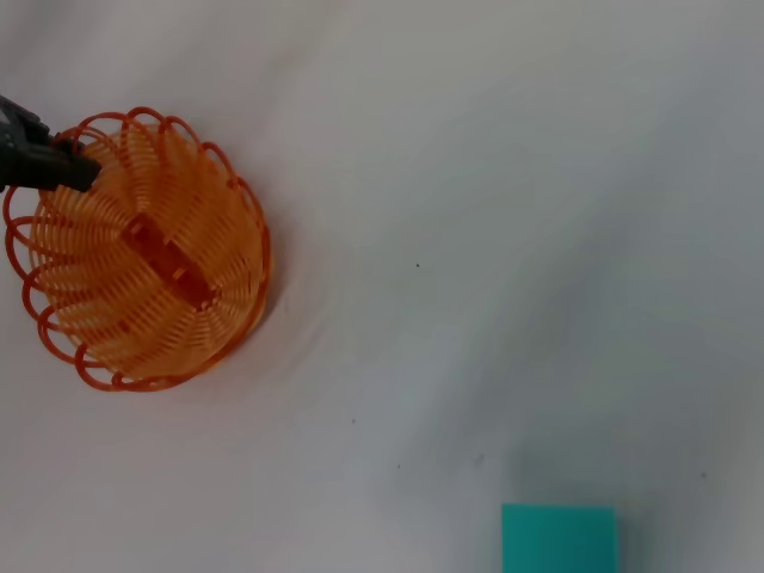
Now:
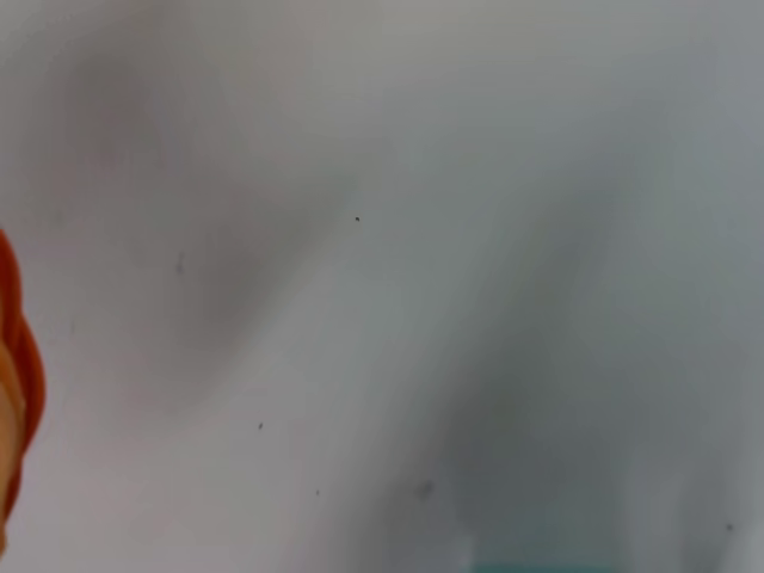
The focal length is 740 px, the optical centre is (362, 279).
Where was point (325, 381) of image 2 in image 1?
[388, 385]
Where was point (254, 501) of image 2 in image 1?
[339, 477]
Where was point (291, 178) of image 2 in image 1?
[356, 236]
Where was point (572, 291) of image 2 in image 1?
[569, 310]
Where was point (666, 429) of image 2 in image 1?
[646, 410]
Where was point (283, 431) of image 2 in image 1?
[358, 424]
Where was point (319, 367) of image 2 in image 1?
[383, 375]
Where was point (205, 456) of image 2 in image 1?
[302, 445]
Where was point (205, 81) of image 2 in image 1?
[291, 169]
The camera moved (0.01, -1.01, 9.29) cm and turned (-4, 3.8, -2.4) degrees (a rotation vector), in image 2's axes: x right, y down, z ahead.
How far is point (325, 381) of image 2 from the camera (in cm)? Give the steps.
Same point in image 1: (388, 385)
Lens distortion: small
With the camera's turn undone = (388, 385) rotated by (4, -3.8, 2.4) degrees = (336, 333)
Shift in y = 333 − 381 = -48 px
Pixels from centre = 333 − 279 = 54 px
Depth = (focal length × move down − pixels from centre × move ahead) ÷ shift = (740 × (-1.01) − 54 × 9.29) ÷ (-48) = (-747.4 − 501.66) ÷ (-48) = -1249.06 ÷ (-48) = 26.0 cm
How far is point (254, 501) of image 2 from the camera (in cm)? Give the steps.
Same point in image 1: (339, 477)
Lens distortion: small
With the camera's turn undone = (339, 477) rotated by (4, -3.8, 2.4) degrees = (283, 421)
Shift in y = 421 − 501 = -80 px
Pixels from centre = 421 − 279 = 142 px
Depth = (focal length × move down − pixels from centre × move ahead) ÷ shift = (740 × (-1.01) − 142 × 9.29) ÷ (-80) = (-747.4 − 1319.18) ÷ (-80) = -2066.58 ÷ (-80) = 25.8 cm
